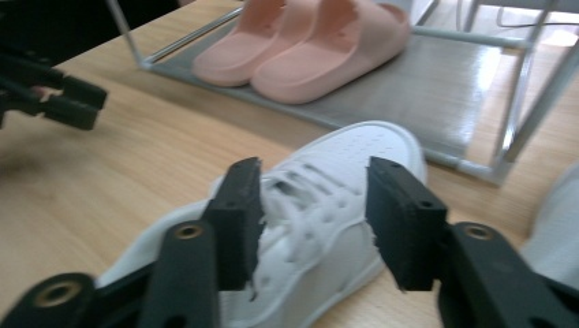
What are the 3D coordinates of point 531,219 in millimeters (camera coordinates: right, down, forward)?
(183, 42, 221)

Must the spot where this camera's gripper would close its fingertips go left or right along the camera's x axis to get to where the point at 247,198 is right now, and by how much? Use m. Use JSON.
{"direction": "left", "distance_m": 0.020}

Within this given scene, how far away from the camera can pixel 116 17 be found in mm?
405

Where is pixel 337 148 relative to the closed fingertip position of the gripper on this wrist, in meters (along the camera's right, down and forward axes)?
(0.026, -0.017, 0.096)

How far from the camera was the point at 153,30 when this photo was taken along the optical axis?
1.806ft

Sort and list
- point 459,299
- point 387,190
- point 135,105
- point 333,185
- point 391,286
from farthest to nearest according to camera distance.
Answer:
point 135,105 → point 391,286 → point 333,185 → point 387,190 → point 459,299

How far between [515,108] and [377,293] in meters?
0.249

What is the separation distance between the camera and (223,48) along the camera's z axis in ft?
1.282

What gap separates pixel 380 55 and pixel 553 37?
238 mm

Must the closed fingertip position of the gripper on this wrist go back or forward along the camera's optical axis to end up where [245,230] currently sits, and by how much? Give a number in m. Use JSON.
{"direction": "back", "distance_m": 0.037}

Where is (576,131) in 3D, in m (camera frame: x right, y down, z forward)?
(0.271, -0.030, 0.278)

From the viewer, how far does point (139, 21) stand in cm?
127.2

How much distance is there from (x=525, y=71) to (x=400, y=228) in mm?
382

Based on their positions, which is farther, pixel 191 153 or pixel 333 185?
pixel 191 153

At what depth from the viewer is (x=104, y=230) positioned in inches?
9.88

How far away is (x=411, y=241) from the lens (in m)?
0.073

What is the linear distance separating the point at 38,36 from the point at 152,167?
111.5 cm

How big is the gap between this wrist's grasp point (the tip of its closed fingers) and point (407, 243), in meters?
0.046

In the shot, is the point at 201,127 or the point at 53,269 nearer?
the point at 53,269

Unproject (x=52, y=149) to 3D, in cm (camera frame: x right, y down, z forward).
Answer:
(-26.8, -1.6, 33.4)

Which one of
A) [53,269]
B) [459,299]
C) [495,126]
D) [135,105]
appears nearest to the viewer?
[459,299]

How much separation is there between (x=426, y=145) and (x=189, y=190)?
22.6 cm

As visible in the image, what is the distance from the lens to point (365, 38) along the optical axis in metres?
0.345

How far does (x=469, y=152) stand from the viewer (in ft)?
0.894

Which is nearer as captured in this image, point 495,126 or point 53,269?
point 53,269

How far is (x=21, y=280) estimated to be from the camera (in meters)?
0.226

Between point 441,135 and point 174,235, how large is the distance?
28.4cm
